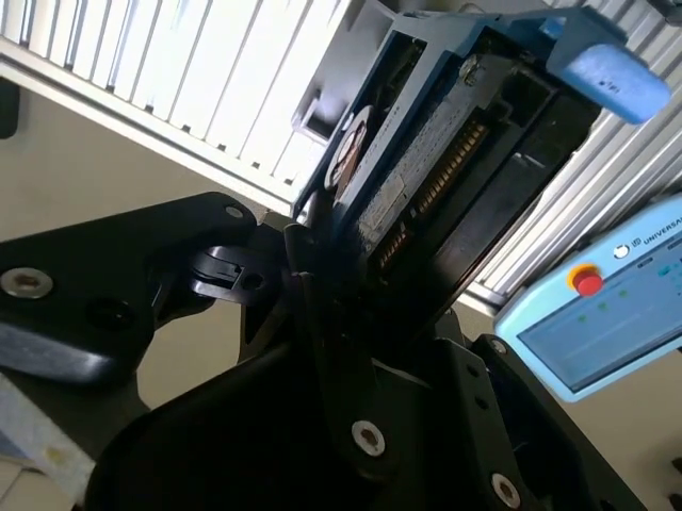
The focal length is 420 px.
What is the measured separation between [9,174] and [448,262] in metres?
1.647

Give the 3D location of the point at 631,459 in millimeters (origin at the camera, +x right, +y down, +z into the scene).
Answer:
(1444, 1000, 2079)

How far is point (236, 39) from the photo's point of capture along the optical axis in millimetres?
398

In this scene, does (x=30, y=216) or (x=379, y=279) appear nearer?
(x=379, y=279)

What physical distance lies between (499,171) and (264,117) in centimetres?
38.9

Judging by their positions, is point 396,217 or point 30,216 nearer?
point 396,217

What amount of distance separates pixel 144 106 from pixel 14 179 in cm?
122.8

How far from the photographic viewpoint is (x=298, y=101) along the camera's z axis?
16.73 inches

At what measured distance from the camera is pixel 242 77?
1.361ft

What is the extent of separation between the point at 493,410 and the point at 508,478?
0.016 m

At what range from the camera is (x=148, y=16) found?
38.7 cm

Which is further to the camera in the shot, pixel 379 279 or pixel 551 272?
pixel 551 272

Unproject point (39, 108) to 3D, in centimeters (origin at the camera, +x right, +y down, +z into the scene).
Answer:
(-86.8, -43.5, 119.8)

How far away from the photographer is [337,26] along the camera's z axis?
39.1cm

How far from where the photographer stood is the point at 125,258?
0.076 metres

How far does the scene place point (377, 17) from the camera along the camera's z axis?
0.382m

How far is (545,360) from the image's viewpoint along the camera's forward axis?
0.563 metres
